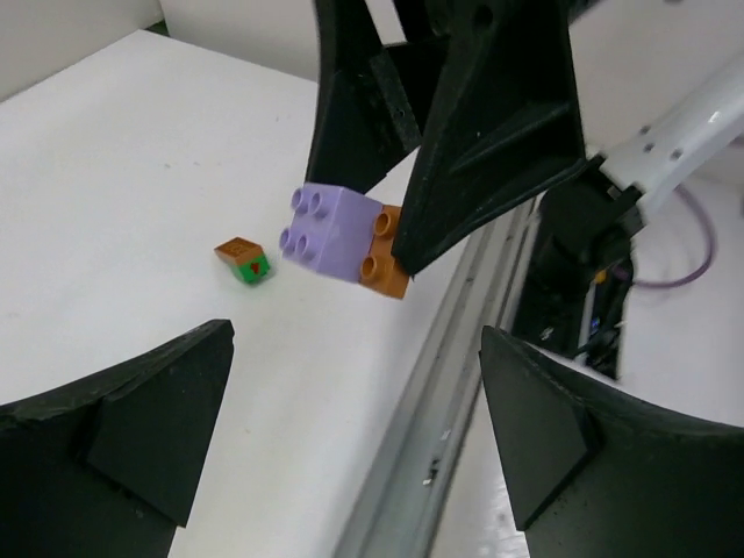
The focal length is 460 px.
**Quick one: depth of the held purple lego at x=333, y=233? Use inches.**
Maybe 6.3in.

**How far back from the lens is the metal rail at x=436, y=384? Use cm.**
Looks like 44.9cm.

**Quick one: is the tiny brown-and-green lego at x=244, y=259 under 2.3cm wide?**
no

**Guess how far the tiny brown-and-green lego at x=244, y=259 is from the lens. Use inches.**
Looks like 18.3in.

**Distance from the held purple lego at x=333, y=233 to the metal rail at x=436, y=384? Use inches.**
Roughly 12.6in in a straight line.

